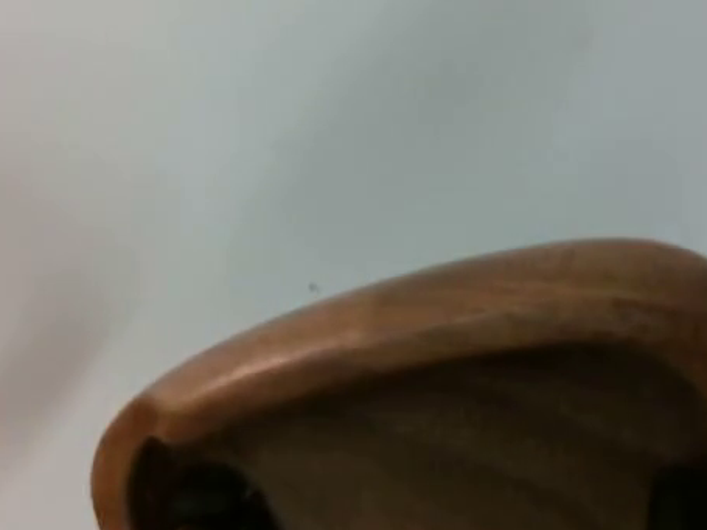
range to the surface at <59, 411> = 406 millimetres.
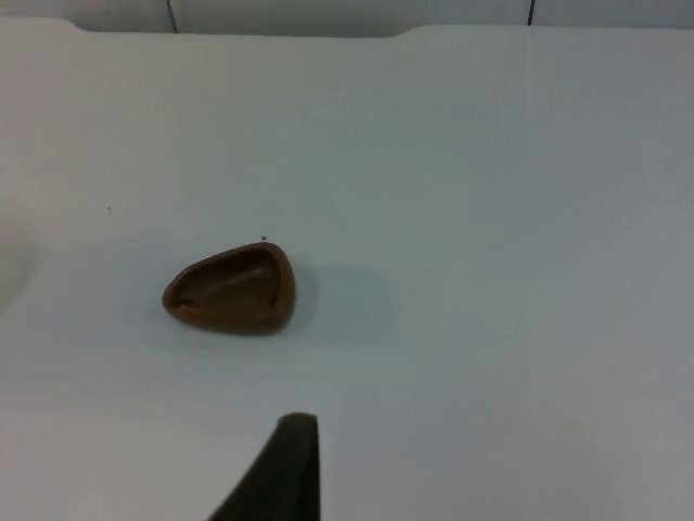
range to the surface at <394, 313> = 474 millimetres.
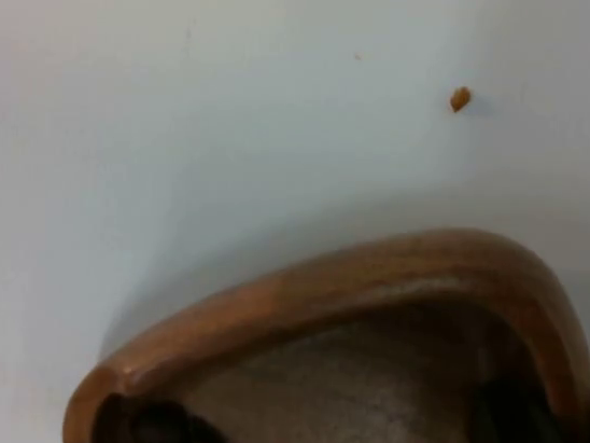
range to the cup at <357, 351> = 115 millimetres.
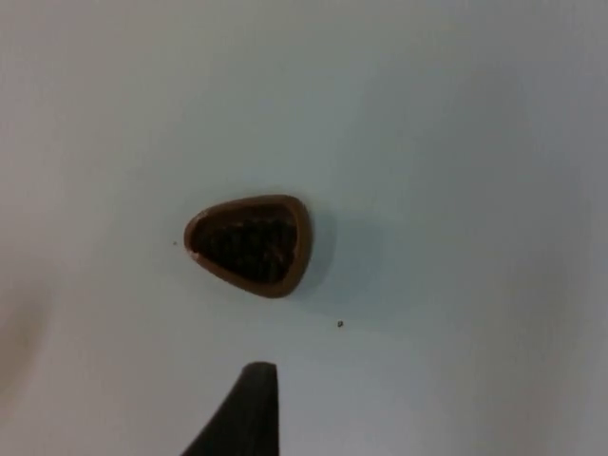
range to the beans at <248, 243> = 433 millimetres.
